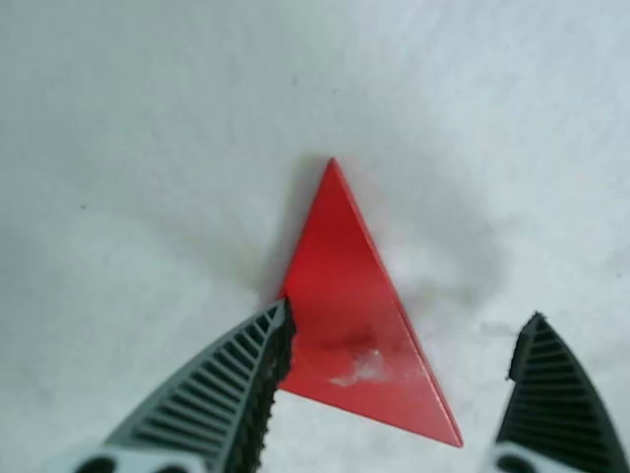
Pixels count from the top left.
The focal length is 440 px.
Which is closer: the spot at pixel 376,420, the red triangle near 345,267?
It looks like the red triangle near 345,267 is nearer.

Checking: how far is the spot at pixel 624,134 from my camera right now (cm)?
Roughly 10.3 cm from the viewpoint.

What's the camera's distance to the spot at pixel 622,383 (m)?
Around 0.132 m.

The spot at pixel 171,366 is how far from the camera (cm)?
Close to 12.7 cm.

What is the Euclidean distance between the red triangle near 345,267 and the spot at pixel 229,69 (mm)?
Around 53 mm.

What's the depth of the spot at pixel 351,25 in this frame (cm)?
9.4 cm from the camera.

